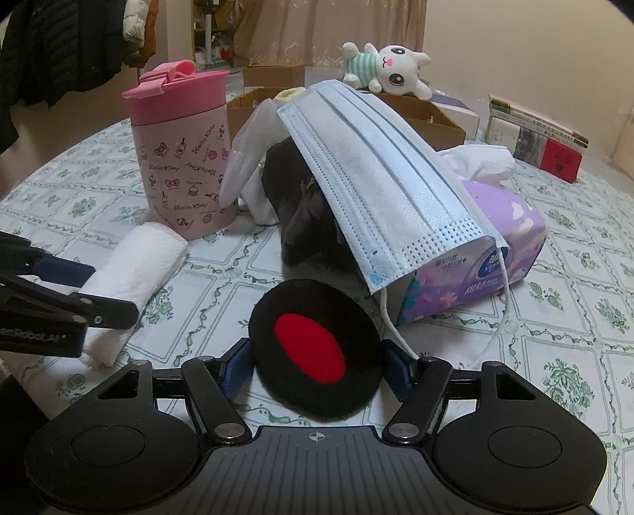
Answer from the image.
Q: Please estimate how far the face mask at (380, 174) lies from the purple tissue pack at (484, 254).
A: A string stretched from the face mask at (380, 174) to the purple tissue pack at (484, 254) would measure 7.6 centimetres.
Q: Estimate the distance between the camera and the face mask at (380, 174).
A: The face mask at (380, 174) has a depth from the camera of 13.2 centimetres.
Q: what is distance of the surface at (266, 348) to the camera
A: The photo places the surface at (266, 348) at a depth of 13.2 centimetres.
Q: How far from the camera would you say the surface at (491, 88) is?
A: The camera is separated from the surface at (491, 88) by 101.9 centimetres.
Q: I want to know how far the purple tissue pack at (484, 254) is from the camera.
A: The camera depth at the purple tissue pack at (484, 254) is 15.0 centimetres.
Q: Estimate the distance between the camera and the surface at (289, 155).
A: The photo places the surface at (289, 155) at a depth of 20.8 centimetres.
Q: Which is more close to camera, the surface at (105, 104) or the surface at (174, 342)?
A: Of the surface at (174, 342) and the surface at (105, 104), the one nearer the lens is the surface at (174, 342).
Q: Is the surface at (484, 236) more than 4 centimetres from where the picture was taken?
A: Yep.
